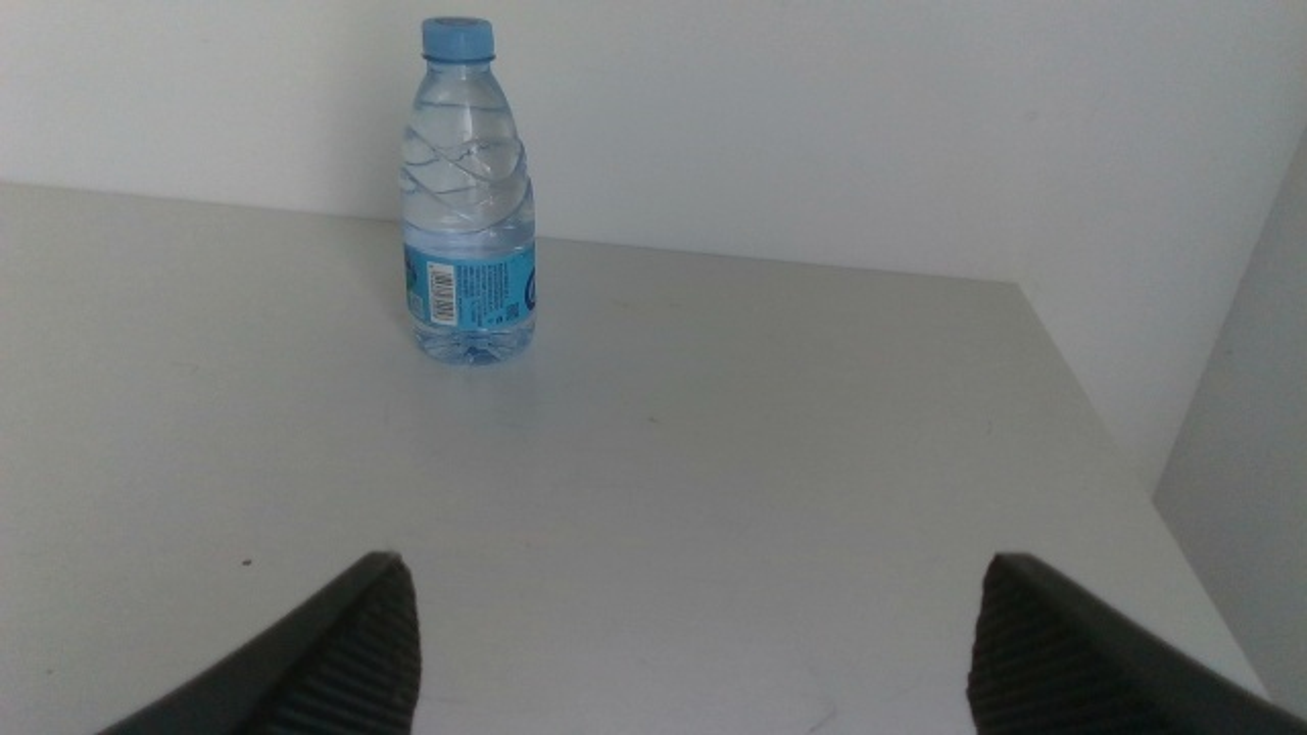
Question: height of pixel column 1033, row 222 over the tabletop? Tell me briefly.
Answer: Its height is 4.9 centimeters.

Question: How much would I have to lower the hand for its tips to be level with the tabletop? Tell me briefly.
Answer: The tips are 15.7 centimeters up.

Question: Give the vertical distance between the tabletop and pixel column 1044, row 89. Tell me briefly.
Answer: Its height is 13.6 centimeters.

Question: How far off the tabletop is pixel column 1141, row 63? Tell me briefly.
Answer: It's 15.7 centimeters up.

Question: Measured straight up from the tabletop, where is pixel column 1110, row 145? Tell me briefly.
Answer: Its height is 10.5 centimeters.

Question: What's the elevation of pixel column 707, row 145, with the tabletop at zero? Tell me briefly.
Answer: Its height is 8.2 centimeters.

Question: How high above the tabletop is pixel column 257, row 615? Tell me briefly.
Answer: Its height is 0.0 centimeters.

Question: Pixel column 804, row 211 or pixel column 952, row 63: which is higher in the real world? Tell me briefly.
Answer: Pixel column 952, row 63 is higher.

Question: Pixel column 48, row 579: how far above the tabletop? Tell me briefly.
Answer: Its height is 0.0 centimeters.

